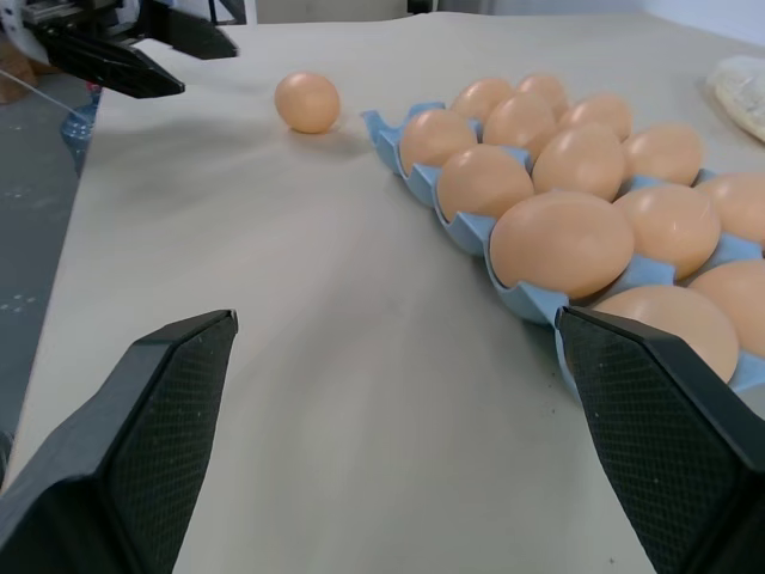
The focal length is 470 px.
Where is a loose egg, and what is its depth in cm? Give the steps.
Location: (306, 101)
Edges: (275, 102), (340, 102)
Size in pixels = 340 - 275 = 65 px
True size ≈ 4.5 cm
Depth = focal length × true size / size in pixels = 470 × 4.5 / 65 = 32.5 cm
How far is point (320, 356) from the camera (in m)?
0.18
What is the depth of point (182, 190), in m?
0.28
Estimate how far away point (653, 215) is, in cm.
18.8
